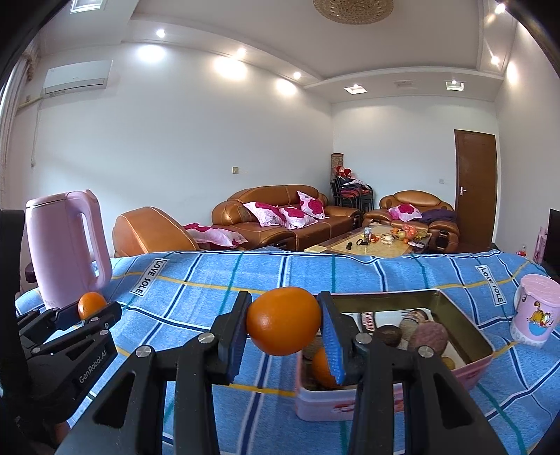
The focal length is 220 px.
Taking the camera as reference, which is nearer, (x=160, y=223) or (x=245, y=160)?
(x=160, y=223)

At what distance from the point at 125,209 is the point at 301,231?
75.04 inches

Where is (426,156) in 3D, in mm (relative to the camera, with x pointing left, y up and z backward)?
(-2661, 1565, -3107)

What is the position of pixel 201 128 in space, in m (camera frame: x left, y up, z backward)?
(0.968, 1.336, -2.182)

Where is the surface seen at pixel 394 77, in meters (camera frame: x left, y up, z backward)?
(-1.855, 2.710, -2.408)

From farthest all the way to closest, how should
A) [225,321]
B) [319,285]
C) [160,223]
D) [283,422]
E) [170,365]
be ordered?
1. [160,223]
2. [319,285]
3. [283,422]
4. [225,321]
5. [170,365]

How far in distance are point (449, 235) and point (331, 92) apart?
11.174 feet

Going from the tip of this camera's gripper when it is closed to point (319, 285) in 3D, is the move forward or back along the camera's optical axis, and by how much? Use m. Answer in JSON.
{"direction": "forward", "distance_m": 0.184}

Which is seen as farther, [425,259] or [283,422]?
[425,259]

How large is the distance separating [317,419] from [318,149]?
427.8 cm

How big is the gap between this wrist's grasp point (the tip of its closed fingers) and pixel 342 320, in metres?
0.049

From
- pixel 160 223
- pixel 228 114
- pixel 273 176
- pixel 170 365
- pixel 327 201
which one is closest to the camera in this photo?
pixel 170 365

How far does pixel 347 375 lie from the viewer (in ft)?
0.199

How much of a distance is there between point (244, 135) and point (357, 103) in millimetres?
2803

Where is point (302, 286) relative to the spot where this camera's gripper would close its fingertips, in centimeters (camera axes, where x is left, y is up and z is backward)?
(-2.9, -3.1, -18.6)

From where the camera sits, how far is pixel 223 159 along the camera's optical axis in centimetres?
250.0

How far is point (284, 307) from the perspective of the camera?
0.097 meters

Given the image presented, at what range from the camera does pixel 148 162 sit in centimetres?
182.1

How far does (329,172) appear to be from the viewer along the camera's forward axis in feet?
13.981

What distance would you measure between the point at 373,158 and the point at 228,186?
2931 mm

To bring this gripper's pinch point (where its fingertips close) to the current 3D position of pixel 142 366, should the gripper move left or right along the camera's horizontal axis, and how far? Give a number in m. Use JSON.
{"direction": "left", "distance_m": 0.049}

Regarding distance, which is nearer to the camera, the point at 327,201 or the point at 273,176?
the point at 273,176

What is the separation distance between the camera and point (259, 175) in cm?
295.4

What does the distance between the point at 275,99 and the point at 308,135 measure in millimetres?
983

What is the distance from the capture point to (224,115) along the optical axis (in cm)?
237.2

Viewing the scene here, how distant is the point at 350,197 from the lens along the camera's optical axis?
3.672 metres

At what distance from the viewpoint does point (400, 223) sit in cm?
269.3
